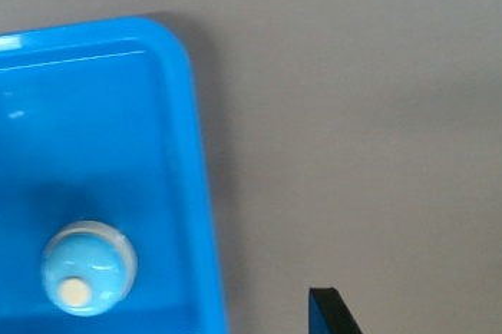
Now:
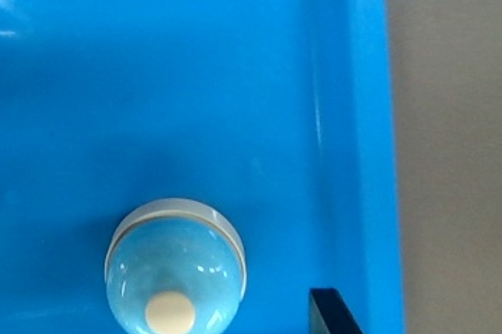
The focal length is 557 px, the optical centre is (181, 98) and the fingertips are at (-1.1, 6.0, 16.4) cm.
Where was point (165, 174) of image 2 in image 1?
[83, 204]
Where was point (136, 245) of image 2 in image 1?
[59, 250]
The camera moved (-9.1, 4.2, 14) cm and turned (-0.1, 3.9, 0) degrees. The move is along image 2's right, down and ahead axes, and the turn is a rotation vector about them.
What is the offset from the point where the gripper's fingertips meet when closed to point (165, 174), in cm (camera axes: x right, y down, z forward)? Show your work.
In image 1: (83, 204)
Lens distortion: small
With the camera's turn undone = (83, 204) rotated by (0.1, -3.9, 0) degrees = (43, 205)
Shift in x = 43 - 165 = -122 px
Pixels from centre = 43 - 181 = -138 px
Depth = (focal length × move right - pixels from centre × move ahead) / shift = (557 × (-9.1) - (-138) × 14) / (-122) = (-5068.7 - (-1932)) / (-122) = -3136.7 / (-122) = 25.7 cm
Right of the camera = (x - centre x) × depth / focal length = (165 - 181) × 25.7 / 557 = -0.7 cm
Down from the camera = (y - centre y) × depth / focal length = (174 - 98) × 25.7 / 557 = 3.5 cm
Offset = (right, down, depth) - fingertips = (-0.7, 3.5, 25.7) - (-1.1, 6.0, 16.4) = (0.4, -2.5, 9.3) cm
Between the fingers? no
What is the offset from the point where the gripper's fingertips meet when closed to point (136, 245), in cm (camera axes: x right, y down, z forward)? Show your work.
In image 1: (59, 250)
Lens distortion: small
With the camera's turn undone = (59, 250) rotated by (0.1, -3.9, 0) degrees = (19, 252)
Shift in x = 19 - 136 = -117 px
Pixels from centre = 19 - 181 = -162 px
Depth = (focal length × move right - pixels from centre × move ahead) / shift = (557 × (-9.1) - (-162) × 14) / (-117) = (-5068.7 - (-2268)) / (-117) = -2800.7 / (-117) = 23.9 cm
Right of the camera = (x - centre x) × depth / focal length = (136 - 181) × 23.9 / 557 = -1.9 cm
Down from the camera = (y - centre y) × depth / focal length = (245 - 98) × 23.9 / 557 = 6.3 cm
Offset = (right, down, depth) - fingertips = (-1.9, 6.3, 23.9) - (-1.1, 6.0, 16.4) = (-0.8, 0.3, 7.5) cm
Between the fingers? no
